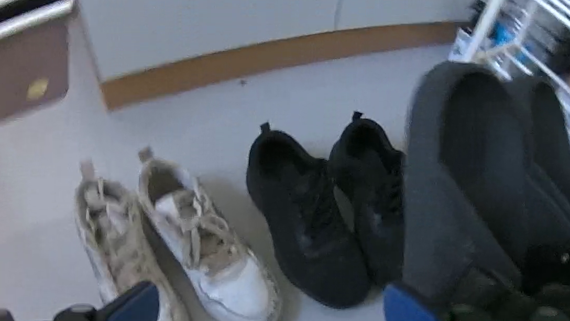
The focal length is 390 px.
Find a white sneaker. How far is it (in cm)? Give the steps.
Location: (231, 282)
Opposite edges: (180, 261), (228, 223)
Span in pixels = √((228 − 180)² + (261 − 223)²) = 61 px
True span ≈ 7.7 cm
Depth = focal length × true span ÷ span in pixels = 390 × 7.7 ÷ 61 = 49.2 cm
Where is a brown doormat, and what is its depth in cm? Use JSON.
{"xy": [19, 74], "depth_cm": 77.8}
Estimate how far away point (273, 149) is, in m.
0.57
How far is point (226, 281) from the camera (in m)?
0.47
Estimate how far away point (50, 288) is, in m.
0.50
